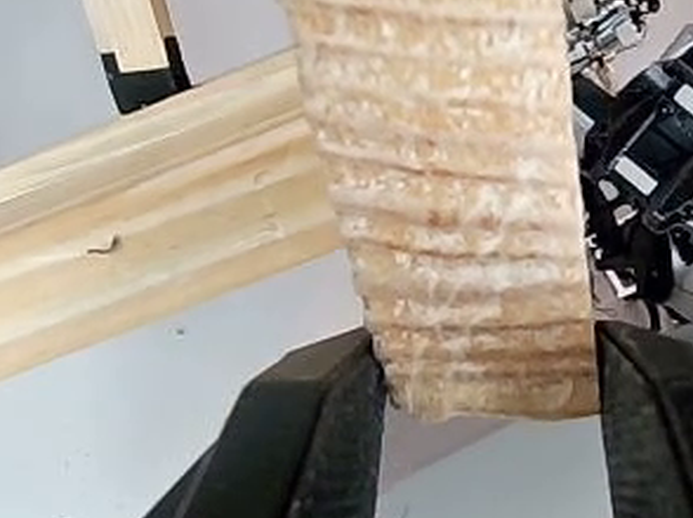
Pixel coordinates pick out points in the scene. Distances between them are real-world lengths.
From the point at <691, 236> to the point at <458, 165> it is 0.336 m.
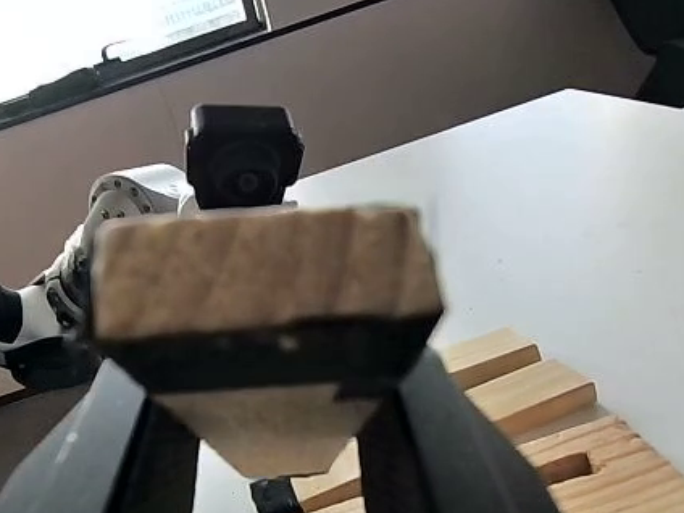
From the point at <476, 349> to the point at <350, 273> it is 0.365 m.
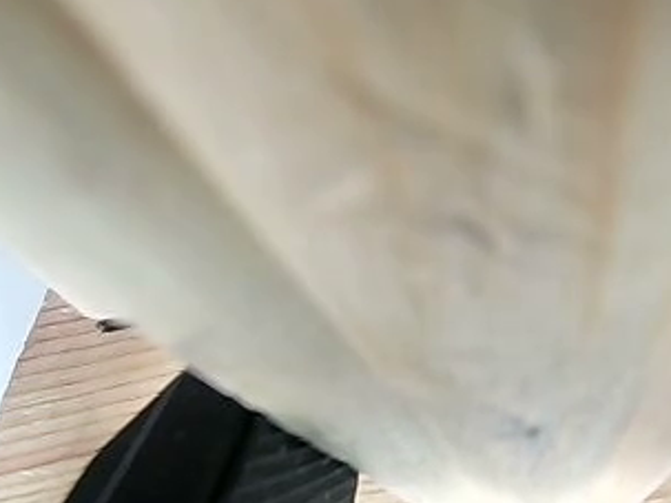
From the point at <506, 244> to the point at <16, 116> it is 0.035 m.
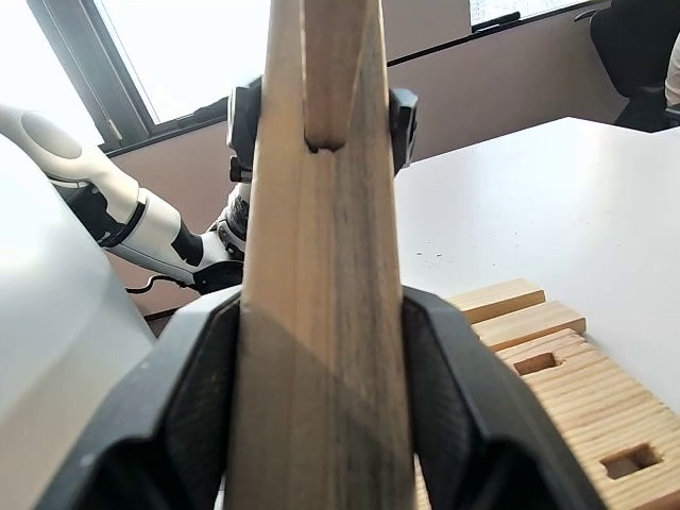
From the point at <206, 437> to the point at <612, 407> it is 0.279 m.
